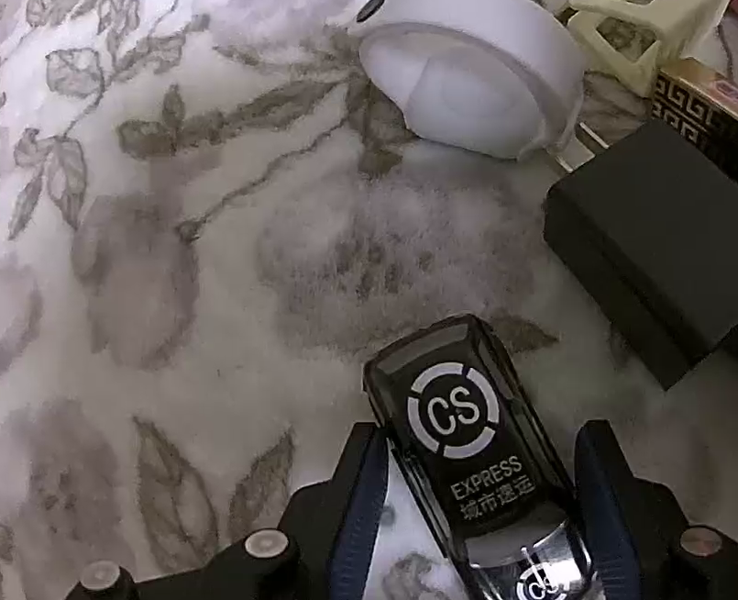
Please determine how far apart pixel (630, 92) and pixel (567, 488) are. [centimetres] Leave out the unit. 11.9
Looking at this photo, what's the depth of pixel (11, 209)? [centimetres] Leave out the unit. 19.1
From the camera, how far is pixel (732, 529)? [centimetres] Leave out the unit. 10.7
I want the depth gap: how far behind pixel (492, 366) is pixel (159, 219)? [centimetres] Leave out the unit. 6.1
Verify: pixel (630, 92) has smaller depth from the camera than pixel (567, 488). no
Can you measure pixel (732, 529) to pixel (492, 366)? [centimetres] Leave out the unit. 7.5
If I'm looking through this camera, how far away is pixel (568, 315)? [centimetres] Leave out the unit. 13.3
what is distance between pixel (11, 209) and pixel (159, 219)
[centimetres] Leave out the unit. 8.1
